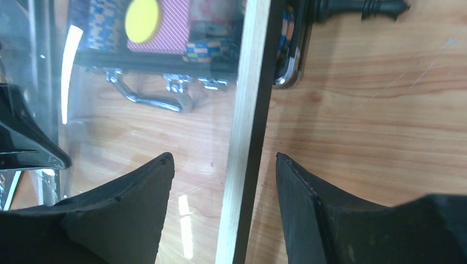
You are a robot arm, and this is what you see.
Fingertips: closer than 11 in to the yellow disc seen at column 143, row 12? Yes.
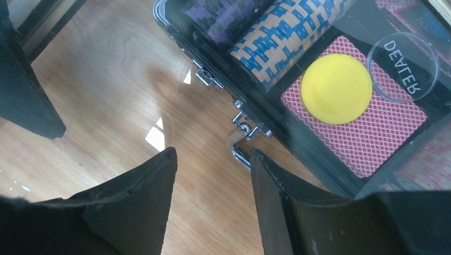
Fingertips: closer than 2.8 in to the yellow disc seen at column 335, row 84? No.
